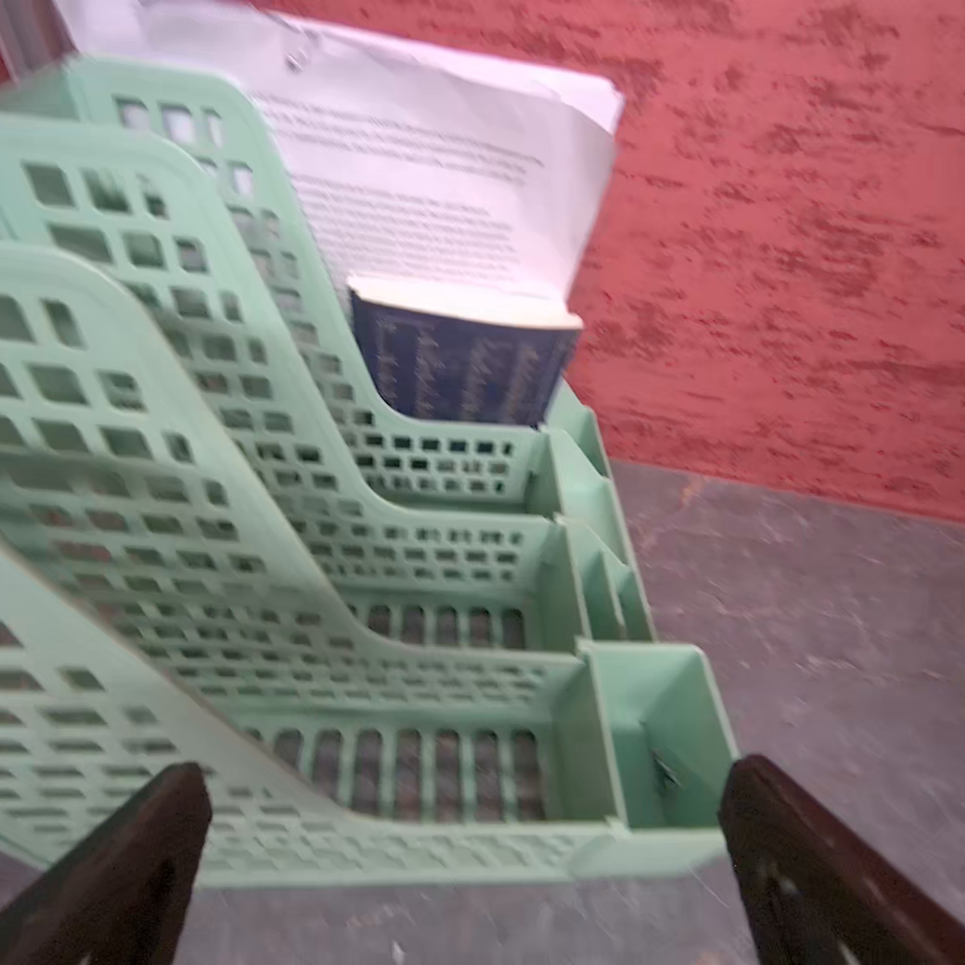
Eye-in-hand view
Sideways distance, fingertips to the paper at [447, 172]? In mm, please. Tell me briefly.
9 mm to the left, roughly.

How far forward of the tool tip is the paper at [447, 172], along the tool axis? In mm, please. Tell me briefly.
Roughly 233 mm ahead of the tips.

Up or down relative to the camera picture to get the arm pointing at the paper at [447, 172]? Answer in a sentence.
It's up.

